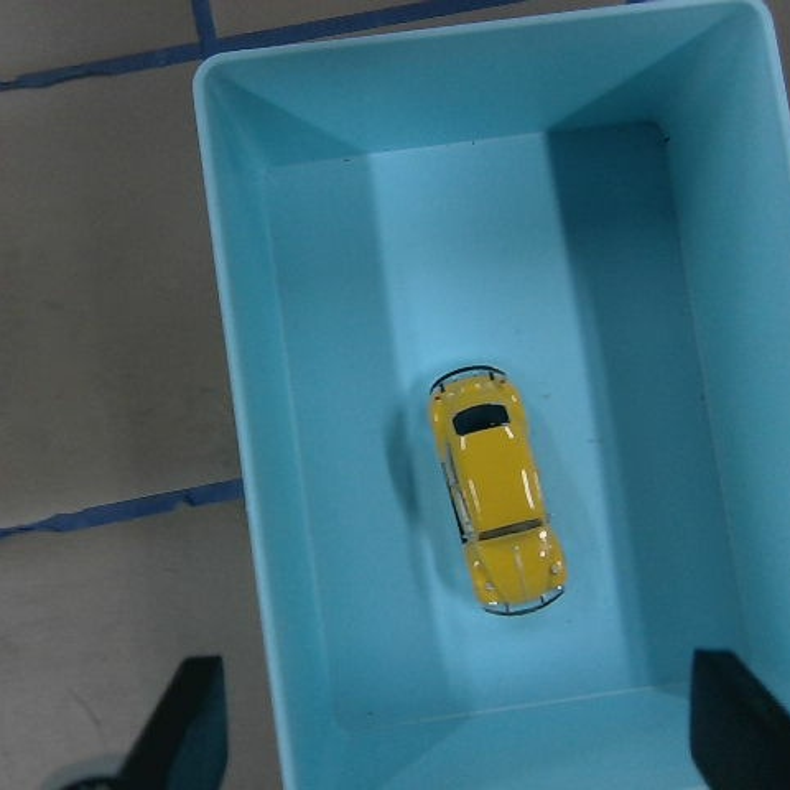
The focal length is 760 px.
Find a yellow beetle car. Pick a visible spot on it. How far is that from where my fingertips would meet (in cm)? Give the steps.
Where the fingertips would meet: pixel (454, 676), depth ≈ 16.0 cm
Yellow beetle car: pixel (479, 423), depth ≈ 36.5 cm
Forward = object depth - fingertip depth = 36.5 - 16.0 = 20.5 cm
Right of the fingertips ≈ 2.6 cm
Down from the fingertips ≈ -4.4 cm
Distance = sqrt(forward^2 + right^2 + down^2) = sqrt(20.5^2 + 2.6^2 + (-4.4)^2) = 21.1 cm
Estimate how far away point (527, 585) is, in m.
0.370
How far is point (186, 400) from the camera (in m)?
0.403
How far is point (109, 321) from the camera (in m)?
0.406
